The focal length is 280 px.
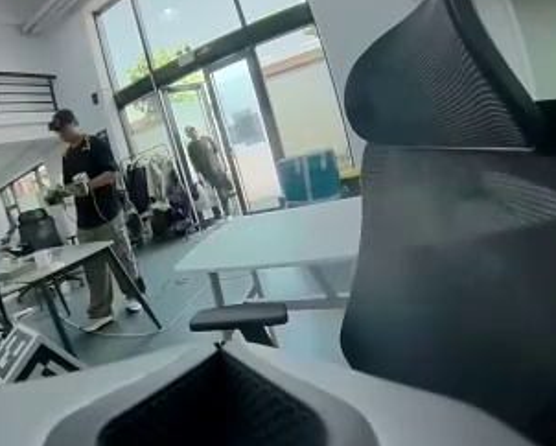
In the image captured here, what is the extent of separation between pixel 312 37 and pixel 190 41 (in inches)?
70.58

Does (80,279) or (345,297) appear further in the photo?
(80,279)

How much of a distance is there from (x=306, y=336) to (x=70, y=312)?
234.2 cm

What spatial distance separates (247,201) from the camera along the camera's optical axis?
414.9cm

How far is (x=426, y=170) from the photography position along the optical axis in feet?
1.089

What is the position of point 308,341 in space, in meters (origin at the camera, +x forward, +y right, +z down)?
(1.486, 0.178, 0.642)

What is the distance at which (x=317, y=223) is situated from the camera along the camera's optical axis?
3.214 ft

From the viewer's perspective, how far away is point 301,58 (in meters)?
3.380

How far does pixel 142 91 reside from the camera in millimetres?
3915

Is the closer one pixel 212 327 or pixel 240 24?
pixel 212 327

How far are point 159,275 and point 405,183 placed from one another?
2.907 m

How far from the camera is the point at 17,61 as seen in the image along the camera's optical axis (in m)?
3.101

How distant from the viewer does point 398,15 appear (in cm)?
276.4

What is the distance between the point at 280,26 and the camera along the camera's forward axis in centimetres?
324.8

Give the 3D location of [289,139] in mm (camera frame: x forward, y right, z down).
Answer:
(3717, 182, -1130)

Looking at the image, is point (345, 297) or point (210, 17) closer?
point (345, 297)

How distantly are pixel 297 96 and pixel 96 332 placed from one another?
3.519 metres
